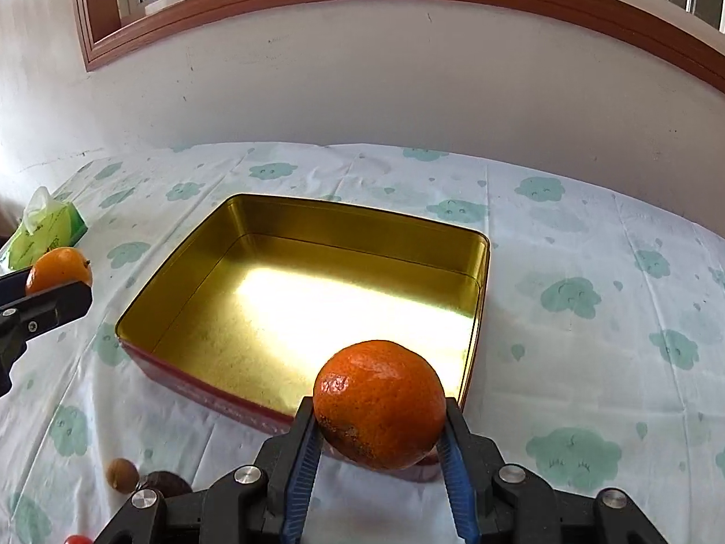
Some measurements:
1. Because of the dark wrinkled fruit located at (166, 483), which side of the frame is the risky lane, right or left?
left
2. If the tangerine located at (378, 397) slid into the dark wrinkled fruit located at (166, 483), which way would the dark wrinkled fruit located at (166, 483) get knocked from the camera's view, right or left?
left
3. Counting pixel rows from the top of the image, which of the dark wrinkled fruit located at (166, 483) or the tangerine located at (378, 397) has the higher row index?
the dark wrinkled fruit
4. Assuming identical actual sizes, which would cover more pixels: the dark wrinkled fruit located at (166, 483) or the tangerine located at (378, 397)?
the tangerine
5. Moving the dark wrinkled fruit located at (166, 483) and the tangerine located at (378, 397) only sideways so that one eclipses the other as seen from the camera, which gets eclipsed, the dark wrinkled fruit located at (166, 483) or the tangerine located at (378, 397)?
the dark wrinkled fruit
